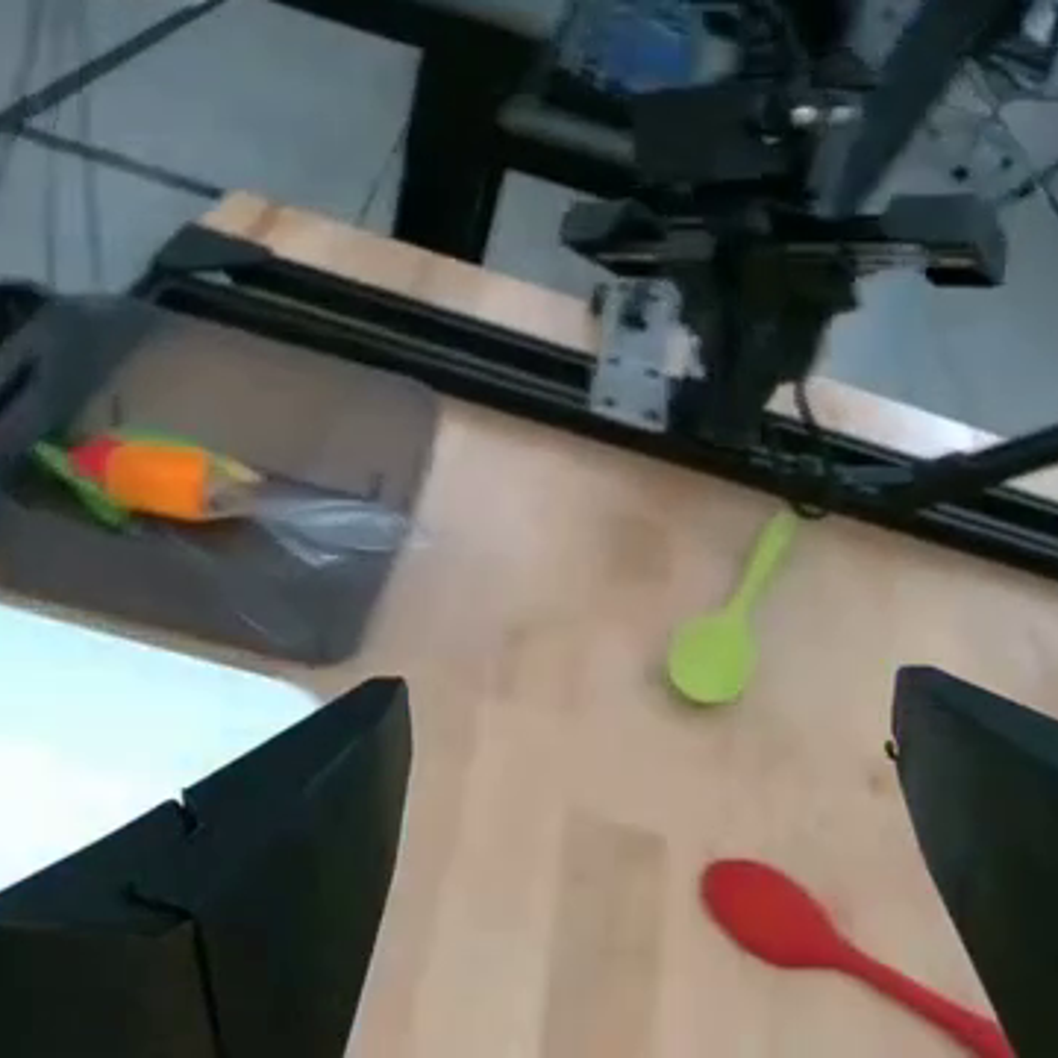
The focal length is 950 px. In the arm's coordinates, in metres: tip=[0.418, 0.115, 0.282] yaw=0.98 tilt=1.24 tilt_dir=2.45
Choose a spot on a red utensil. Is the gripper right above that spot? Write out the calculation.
Red utensil: at (774, 921)
Spot straight below the gripper: below the picture
Error right in the picture ≈ 0.162 m
Error up in the picture ≈ 0.137 m
Picture right, in the arm's axes = (cos(yaw), sin(yaw)) = (cos(0.98), sin(0.98)) = (0.557, 0.830)
Picture up, in the arm's axes = (-sin(yaw), cos(yaw)) = (-0.830, 0.557)
Move = error right × picture right + error up × picture up = 0.162 × (0.557, 0.830) + 0.137 × (-0.830, 0.557) = (-0.023, 0.211) m
Goal = tip + move = (0.418, 0.115) + (-0.023, 0.211) = (0.395, 0.326) m
Distance to move = √((-0.023)² + 0.211²) = 0.212 m
Lined up (within 0.02 m)? 0.212 ≥ 0.02, so no
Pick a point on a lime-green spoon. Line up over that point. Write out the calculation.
Lime-green spoon: at (715, 648)
Spot straight below the gripper: below the picture
Error right in the picture ≈ 0.147 m
Error up in the picture ≈ 0.282 m
Picture right, in the arm's axes = (cos(yaw), sin(yaw)) = (cos(0.98), sin(0.98)) = (0.557, 0.830)
Picture up, in the arm's axes = (-sin(yaw), cos(yaw)) = (-0.830, 0.557)
Move = error right × picture right + error up × picture up = 0.147 × (0.557, 0.830) + 0.282 × (-0.830, 0.557) = (-0.152, 0.279) m
Goal = tip + move = (0.418, 0.115) + (-0.152, 0.279) = (0.266, 0.394) m
Distance to move = √((-0.152)² + 0.279²) = 0.318 m
Already lined up (within 0.02 m)? 0.318 ≥ 0.02, so no
